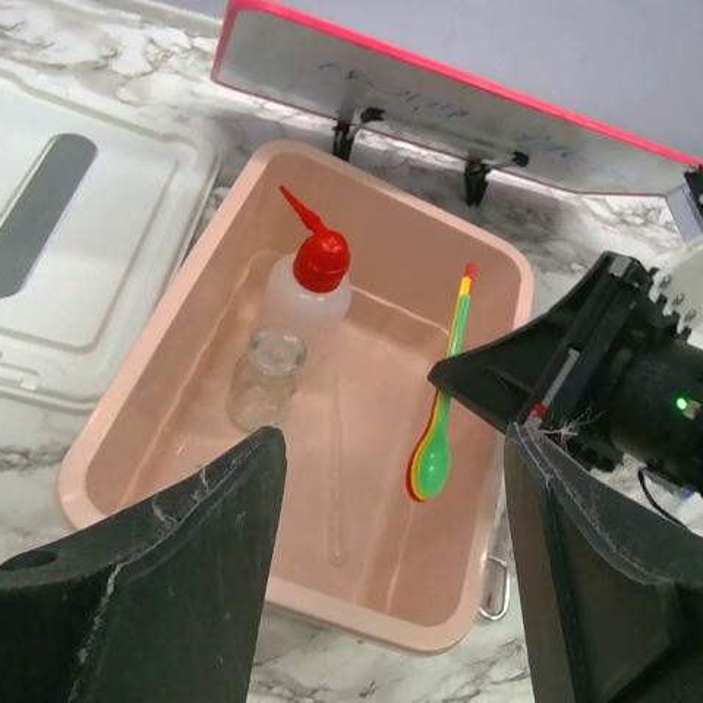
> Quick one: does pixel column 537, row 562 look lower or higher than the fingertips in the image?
Lower
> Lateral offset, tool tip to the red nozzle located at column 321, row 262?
59 millimeters left
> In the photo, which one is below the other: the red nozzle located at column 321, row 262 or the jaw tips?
The jaw tips
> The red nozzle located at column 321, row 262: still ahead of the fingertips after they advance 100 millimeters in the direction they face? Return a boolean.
True
